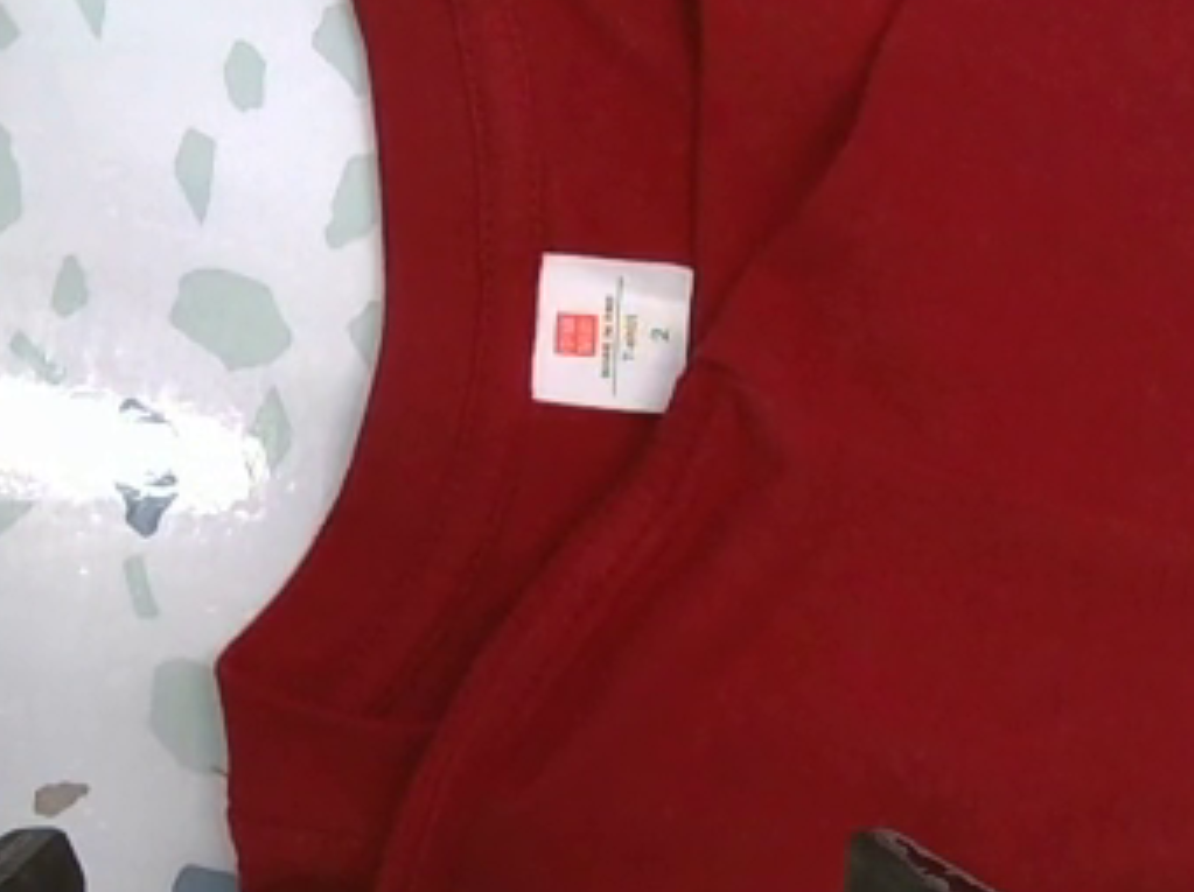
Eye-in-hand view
Say the depth of the red cloth at column 1118, row 515. In centimetres, please. A rough figure will do.
23
teleop here, will the small white rectangular label fit between the pads at 5 cm open?
yes
How far from the red cloth at column 1118, row 515 is the small white rectangular label at column 614, row 316 in centimetres? A rough figure will do.
9
I'd like the distance from the camera to the small white rectangular label. In centimetres, please. A rough figure will do.
23
